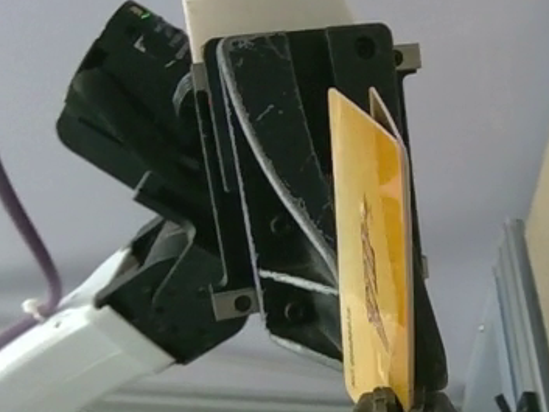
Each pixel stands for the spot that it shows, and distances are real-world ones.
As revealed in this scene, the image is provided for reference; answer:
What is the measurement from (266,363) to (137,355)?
1.536 feet

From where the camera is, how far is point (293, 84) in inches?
8.46

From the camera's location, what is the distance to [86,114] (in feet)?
1.014

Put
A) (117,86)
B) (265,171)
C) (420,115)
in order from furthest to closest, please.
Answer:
(420,115) → (117,86) → (265,171)

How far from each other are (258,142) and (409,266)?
101mm

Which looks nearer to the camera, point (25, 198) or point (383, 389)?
point (383, 389)

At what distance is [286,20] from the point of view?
0.779 ft

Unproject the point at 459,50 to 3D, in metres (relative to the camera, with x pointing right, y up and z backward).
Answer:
(0.151, 0.127, -0.540)

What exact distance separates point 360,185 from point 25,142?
635mm

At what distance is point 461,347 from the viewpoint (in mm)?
791

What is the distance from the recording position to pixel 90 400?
40.0 centimetres

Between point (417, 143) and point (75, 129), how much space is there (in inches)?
14.23

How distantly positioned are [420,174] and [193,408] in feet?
1.277

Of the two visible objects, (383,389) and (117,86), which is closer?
(383,389)

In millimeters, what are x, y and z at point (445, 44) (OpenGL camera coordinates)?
(138, 131, -538)

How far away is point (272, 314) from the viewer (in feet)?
0.738

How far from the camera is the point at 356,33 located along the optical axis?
219mm

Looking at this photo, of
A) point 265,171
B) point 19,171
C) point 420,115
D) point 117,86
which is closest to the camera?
point 265,171

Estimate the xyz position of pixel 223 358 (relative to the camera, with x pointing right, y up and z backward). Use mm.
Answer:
(-58, -182, -826)

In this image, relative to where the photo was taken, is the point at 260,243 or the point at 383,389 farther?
the point at 260,243

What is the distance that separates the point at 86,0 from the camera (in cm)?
59.4

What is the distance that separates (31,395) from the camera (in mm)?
400

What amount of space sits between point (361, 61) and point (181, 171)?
118 millimetres
